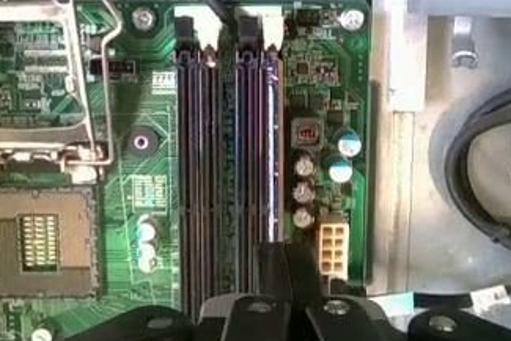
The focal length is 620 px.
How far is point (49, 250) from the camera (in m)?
0.225
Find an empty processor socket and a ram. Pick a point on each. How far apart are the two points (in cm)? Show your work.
Empty processor socket: at (36, 236), depth ≈ 22.4 cm
Ram: at (274, 165), depth ≈ 21.2 cm
Difference across the image ≈ 8.9 cm
Depth difference = 22.4 - 21.2 = 1.2 cm
Distance = √(difference across the image² + depth difference²) = √(8.9² + 1.2²) = 9.0 cm
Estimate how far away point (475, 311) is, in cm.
22.9
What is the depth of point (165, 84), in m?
0.219
